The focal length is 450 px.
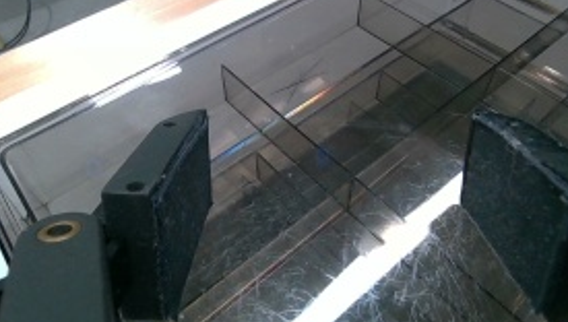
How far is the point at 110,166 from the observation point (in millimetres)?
140

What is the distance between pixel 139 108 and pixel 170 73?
0.015 metres

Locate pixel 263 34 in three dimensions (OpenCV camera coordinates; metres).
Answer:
(-0.008, -0.046, 0.162)

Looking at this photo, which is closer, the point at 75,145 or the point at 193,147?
the point at 193,147

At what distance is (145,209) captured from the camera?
0.071 metres

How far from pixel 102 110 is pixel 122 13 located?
0.859 ft

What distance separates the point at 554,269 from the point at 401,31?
5.45 inches

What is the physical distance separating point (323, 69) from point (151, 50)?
0.525 feet

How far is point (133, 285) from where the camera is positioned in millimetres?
76

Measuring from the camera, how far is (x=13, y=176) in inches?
4.50

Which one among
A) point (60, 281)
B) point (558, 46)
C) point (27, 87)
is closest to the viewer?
point (60, 281)

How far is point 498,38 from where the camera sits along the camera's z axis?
0.689 feet

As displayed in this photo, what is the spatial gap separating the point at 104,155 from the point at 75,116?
1.7 centimetres

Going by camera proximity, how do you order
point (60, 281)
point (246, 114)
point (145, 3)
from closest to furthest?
1. point (60, 281)
2. point (246, 114)
3. point (145, 3)

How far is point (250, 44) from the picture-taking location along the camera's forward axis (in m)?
0.161

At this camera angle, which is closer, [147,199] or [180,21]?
[147,199]

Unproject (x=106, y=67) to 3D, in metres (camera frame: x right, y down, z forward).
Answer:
(-0.117, -0.062, 0.295)

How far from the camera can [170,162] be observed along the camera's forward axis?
0.267 ft

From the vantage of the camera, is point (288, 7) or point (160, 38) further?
point (160, 38)

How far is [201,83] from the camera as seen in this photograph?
0.510ft

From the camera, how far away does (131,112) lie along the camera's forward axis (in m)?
0.142

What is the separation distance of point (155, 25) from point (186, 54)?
0.738 feet

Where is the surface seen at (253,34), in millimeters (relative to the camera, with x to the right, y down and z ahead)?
(-11, -46, 159)
